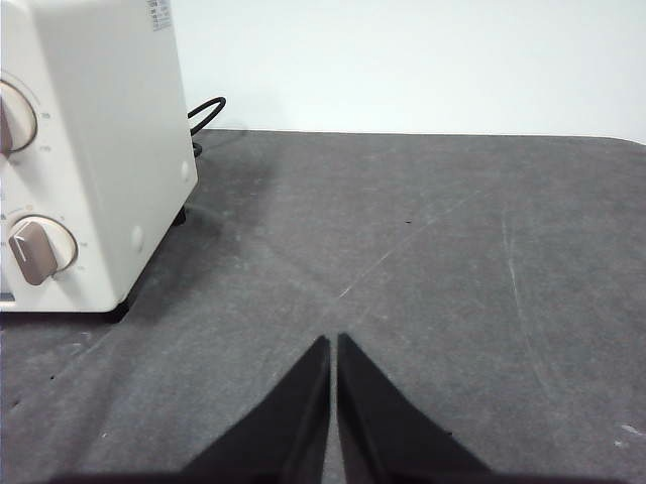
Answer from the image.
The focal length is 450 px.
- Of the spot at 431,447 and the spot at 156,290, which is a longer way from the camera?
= spot at 156,290
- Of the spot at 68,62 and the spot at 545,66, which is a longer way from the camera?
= spot at 545,66
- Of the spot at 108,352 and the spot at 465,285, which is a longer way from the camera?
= spot at 465,285
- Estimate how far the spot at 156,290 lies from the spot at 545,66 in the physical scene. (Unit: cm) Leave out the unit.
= 59.6
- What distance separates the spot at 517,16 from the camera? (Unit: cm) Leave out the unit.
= 61.0
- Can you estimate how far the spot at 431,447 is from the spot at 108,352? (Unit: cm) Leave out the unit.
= 28.1
